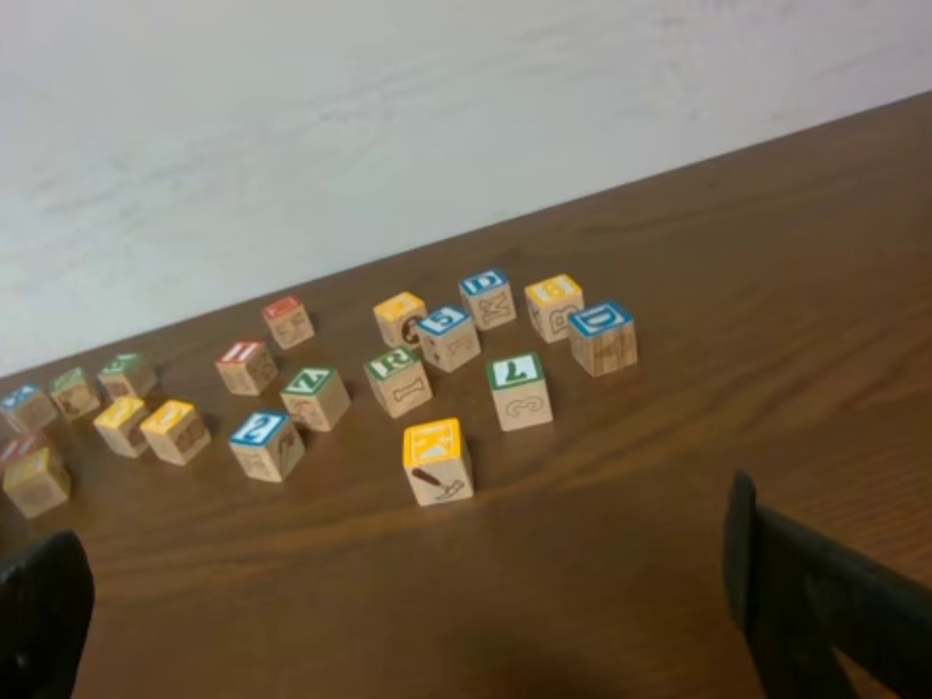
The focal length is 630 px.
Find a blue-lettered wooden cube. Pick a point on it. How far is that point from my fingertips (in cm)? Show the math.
Where the fingertips would meet: at (390, 578), depth ≈ 9.5 cm
Blue-lettered wooden cube: at (602, 323), depth ≈ 37.1 cm
Ahead = object depth - fingertip depth = 37.1 - 9.5 = 27.6 cm
Right of the fingertips ≈ 12.5 cm
Down from the fingertips ≈ -4.9 cm
Distance = sqrt(ahead^2 + right^2 + down^2) = sqrt(27.6^2 + 12.5^2 + (-4.9)^2) = 30.7 cm
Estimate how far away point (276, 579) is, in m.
0.321
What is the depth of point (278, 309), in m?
0.524
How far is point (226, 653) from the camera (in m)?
0.292
